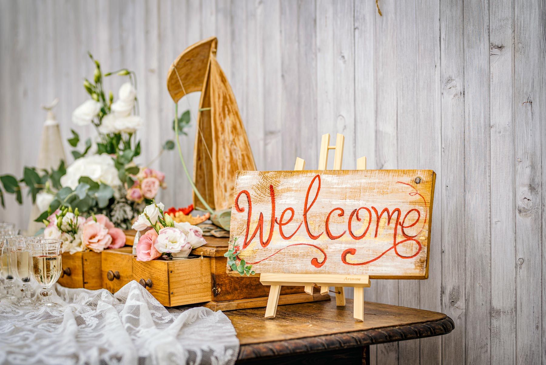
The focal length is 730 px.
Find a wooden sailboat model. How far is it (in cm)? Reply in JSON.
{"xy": [211, 124], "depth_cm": 178.6}
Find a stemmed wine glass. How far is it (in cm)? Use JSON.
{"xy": [21, 265], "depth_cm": 153.8}
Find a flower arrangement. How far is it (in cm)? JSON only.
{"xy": [83, 231], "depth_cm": 170.8}
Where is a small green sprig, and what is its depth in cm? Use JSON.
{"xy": [234, 260], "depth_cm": 141.9}
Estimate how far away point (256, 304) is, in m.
1.521
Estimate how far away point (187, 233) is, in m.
1.518
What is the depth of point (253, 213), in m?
1.442
